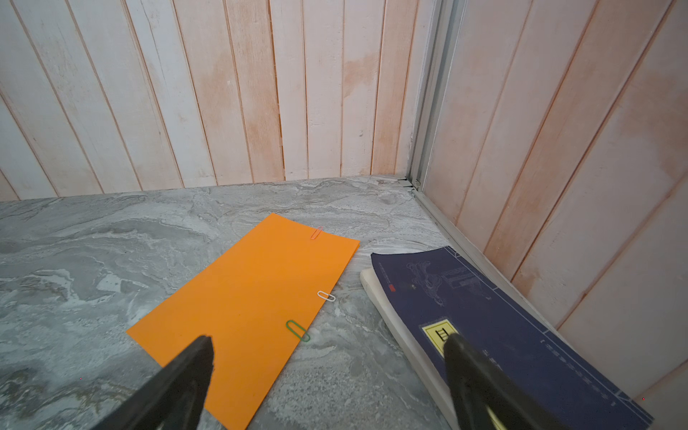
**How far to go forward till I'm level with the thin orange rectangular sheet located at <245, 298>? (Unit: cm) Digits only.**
12.9

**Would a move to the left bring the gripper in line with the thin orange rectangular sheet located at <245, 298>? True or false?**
True.

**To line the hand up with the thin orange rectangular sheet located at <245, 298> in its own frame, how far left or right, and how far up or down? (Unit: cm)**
left 9.2, down 10.5

